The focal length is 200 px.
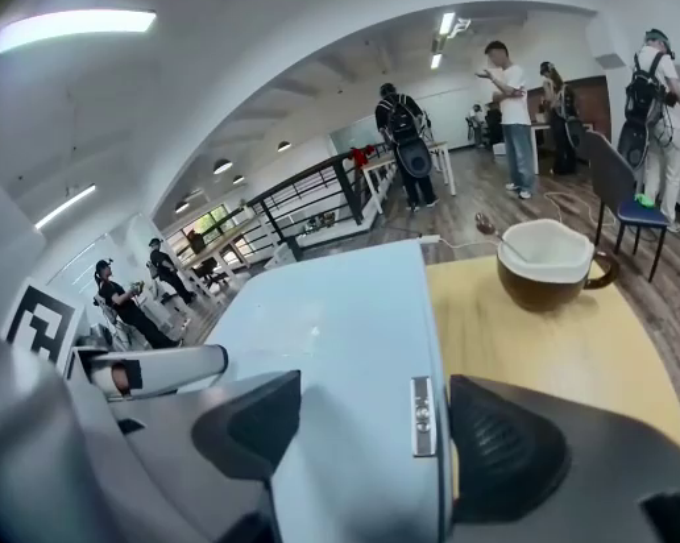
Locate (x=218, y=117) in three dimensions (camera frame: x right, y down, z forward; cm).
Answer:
(-176.6, -210.9, 221.4)

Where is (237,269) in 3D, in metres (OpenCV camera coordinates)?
(-2.166, -0.047, 4.070)

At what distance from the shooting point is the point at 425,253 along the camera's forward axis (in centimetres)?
163.3

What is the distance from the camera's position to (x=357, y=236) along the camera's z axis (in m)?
2.628

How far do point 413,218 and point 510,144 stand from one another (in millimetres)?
1513

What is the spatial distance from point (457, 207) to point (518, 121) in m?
1.243

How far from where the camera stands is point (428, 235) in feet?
6.133

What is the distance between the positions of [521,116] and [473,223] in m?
1.370

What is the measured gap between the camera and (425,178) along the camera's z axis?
2.264 m

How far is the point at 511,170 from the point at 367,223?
2.059m

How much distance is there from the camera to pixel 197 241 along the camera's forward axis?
3777 millimetres

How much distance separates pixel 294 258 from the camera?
9.098 feet

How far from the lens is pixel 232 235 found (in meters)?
2.385

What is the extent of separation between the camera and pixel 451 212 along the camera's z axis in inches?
82.29

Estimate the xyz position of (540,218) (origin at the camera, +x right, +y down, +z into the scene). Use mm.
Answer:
(1884, -535, 1286)

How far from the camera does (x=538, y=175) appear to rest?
2014mm
